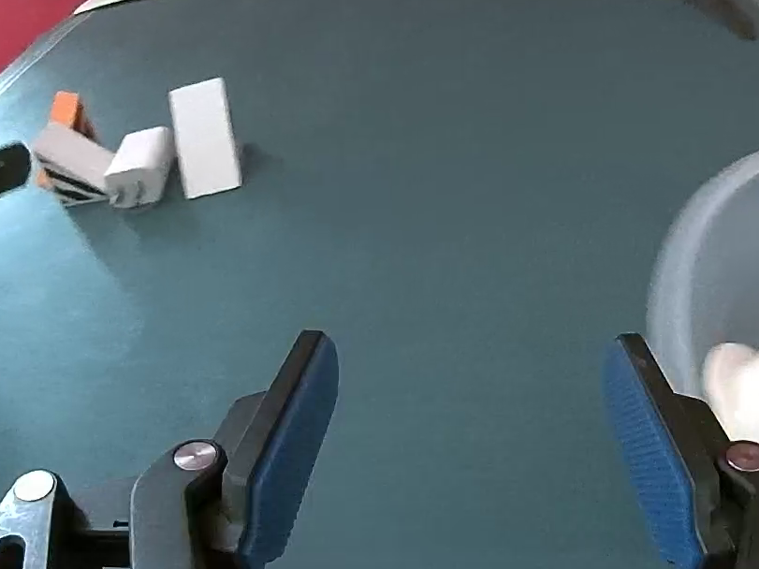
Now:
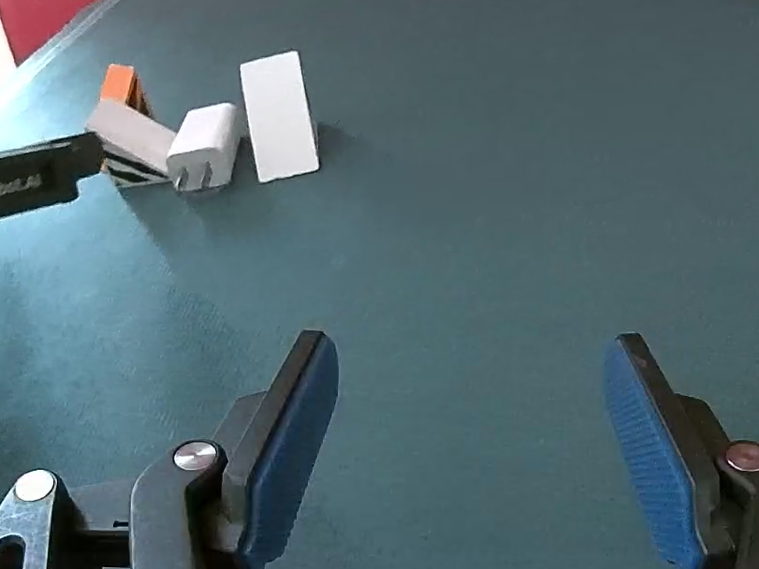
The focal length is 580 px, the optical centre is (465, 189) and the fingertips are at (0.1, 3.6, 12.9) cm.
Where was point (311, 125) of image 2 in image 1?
[233, 146]
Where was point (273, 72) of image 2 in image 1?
[200, 97]
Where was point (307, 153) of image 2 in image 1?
[230, 171]
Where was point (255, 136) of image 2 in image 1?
[183, 156]
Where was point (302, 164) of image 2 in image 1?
[225, 181]
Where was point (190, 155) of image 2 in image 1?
[125, 175]
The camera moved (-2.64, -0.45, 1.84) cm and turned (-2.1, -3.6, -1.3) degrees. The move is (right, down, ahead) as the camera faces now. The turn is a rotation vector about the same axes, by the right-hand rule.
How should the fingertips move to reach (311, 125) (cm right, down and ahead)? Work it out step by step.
In image 1: (233, 146)
Lens distortion: too large to triangulate
Depth by eye ≈ 26.1 cm
Right of the camera ≈ -7.2 cm
Down from the camera ≈ -3.0 cm
Offset = (right, down, depth) - fingertips = (-7.2, -3.0, 26.1) - (0.1, 3.6, 12.9) = (-7.3, -6.6, 13.2) cm
Between the fingers? no
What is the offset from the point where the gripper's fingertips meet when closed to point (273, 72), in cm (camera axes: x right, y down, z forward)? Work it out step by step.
In image 1: (200, 97)
Lens distortion: too large to triangulate
Depth by eye ≈ 26.0 cm
Right of the camera ≈ -9.1 cm
Down from the camera ≈ -5.6 cm
Offset = (right, down, depth) - fingertips = (-9.1, -5.6, 26.0) - (0.1, 3.6, 12.9) = (-9.2, -9.2, 13.1) cm
Between the fingers? no
